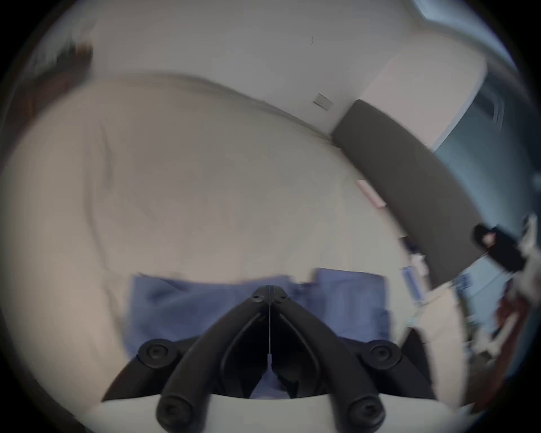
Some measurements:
Please estimate how far point (x=315, y=189) lies from point (x=262, y=98). (in centimeters) Tell me briefly.
Answer: Estimated: 99.8 centimeters.
How far off is point (x=208, y=160) from point (x=252, y=179) in centimeters? Tell me briefly.
Answer: Somewhere around 11.3 centimeters.
What's the front-to-back distance from point (x=208, y=160) to point (x=320, y=90), relative to the camera in centimeters? Tell me briefly.
Answer: Around 67.6 centimeters deeper.
Now find how far point (x=320, y=90) is from point (x=206, y=268). (in centimeters) Tell me briefly.
Answer: 147.2 centimeters
Which one is closer up, point (x=252, y=179) or point (x=315, y=189)? Answer in a sentence.
Answer: Point (x=252, y=179) sits closer.
Tell me the distance between the camera and point (x=308, y=173). (in centimeters) Tell me briefly.
Answer: 55.6 centimeters.
